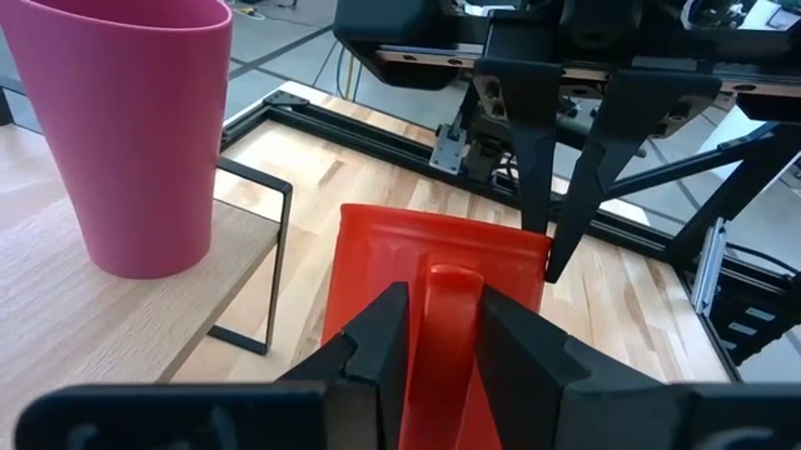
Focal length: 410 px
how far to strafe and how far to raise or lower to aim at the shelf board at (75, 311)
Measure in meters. left: 0.163 and down: 0.044
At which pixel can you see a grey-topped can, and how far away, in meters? can't see any grey-topped can
